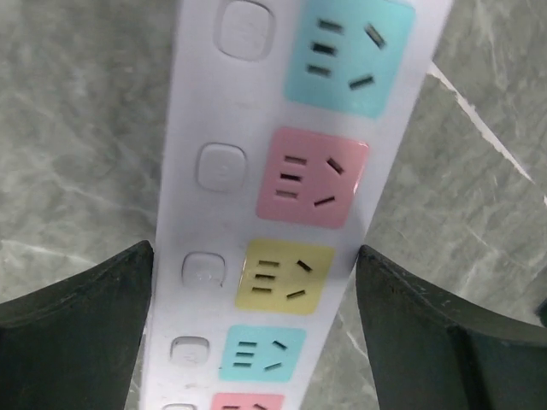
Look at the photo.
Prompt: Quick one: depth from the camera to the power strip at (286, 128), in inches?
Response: It's roughly 4.6 inches from the lens.

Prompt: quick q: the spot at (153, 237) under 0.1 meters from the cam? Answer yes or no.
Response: No.

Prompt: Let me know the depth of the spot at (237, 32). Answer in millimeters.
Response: 103 millimeters, roughly.

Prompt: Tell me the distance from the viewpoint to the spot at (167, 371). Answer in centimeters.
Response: 15.4 centimeters from the camera.

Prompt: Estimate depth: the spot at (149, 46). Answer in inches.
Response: 5.0 inches.

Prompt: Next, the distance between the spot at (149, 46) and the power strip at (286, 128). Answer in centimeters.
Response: 5.8 centimeters or so.

